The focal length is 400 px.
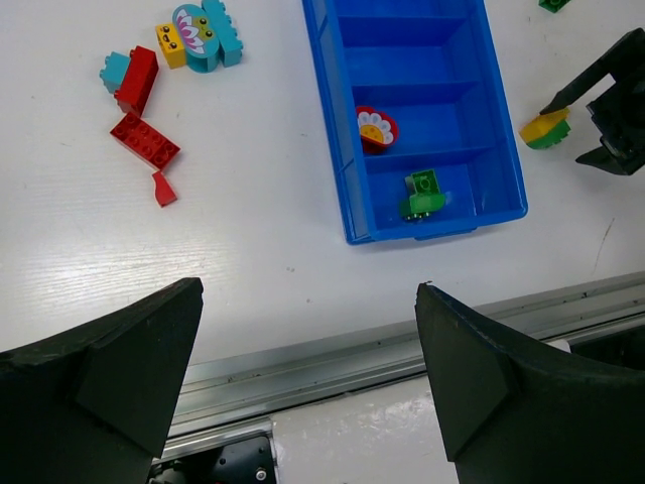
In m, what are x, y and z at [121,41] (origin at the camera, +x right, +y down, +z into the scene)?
(-0.221, -0.224, 0.430)

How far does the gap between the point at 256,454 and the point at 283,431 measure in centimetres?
3.5

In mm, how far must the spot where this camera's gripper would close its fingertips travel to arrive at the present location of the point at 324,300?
311

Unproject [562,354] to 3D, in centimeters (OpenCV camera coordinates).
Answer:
(4.9, 2.2, 8.0)

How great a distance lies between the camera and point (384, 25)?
18.41 inches

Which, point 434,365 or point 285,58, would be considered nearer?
point 434,365

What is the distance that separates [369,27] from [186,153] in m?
0.26

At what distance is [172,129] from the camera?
43.4 centimetres

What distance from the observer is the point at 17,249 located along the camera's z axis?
0.38 m

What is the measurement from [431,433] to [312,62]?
471 mm

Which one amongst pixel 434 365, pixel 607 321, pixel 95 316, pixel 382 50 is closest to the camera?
pixel 434 365

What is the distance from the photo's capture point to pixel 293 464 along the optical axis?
0.42m

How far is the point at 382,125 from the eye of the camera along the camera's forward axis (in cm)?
45.9

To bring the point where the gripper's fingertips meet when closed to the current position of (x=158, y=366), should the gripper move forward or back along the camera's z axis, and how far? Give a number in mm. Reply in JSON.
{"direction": "back", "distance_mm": 37}

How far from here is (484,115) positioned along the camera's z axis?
47.5cm

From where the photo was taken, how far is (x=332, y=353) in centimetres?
45.8

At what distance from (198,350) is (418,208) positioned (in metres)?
0.29

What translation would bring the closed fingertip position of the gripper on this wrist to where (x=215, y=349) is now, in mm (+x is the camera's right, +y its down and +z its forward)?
(-108, 94, 271)

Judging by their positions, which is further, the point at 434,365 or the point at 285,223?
the point at 285,223

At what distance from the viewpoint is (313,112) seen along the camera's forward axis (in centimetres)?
47.9

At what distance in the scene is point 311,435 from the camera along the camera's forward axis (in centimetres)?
42.8

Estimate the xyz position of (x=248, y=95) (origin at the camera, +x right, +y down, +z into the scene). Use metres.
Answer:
(-0.087, -0.175, 0.460)

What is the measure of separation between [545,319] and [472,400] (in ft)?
1.75

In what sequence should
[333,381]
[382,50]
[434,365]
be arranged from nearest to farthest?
[434,365] → [333,381] → [382,50]

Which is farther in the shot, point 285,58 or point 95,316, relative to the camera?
point 285,58

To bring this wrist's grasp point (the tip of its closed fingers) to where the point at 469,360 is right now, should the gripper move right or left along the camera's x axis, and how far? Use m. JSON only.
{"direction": "right", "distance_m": 0.041}
